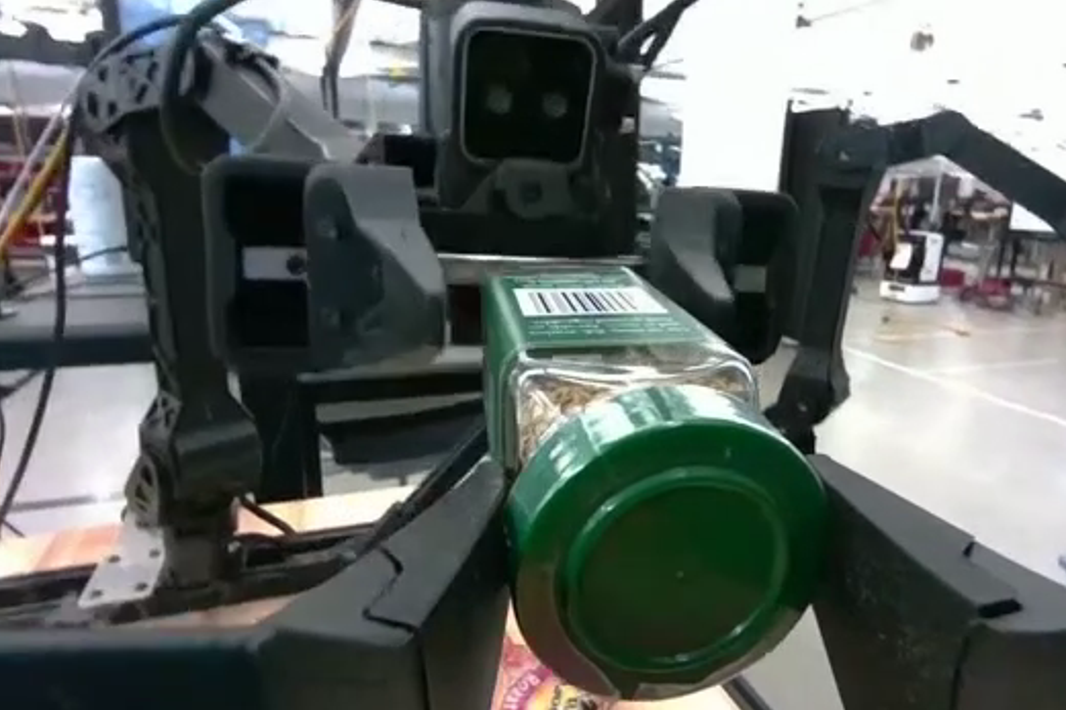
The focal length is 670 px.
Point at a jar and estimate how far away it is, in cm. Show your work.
Pixel: (670, 498)
Endpoints: (510, 497), (800, 455)
Size in the image = √((800 − 510)² + (497 − 455)²) = 293 px
True size ≈ 3.8 cm
Distance from the camera = focal length × true size ÷ size in the image = 670 × 3.8 ÷ 293 = 8.7 cm
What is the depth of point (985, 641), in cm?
6.0
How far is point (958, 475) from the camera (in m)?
2.868
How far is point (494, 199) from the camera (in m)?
0.214
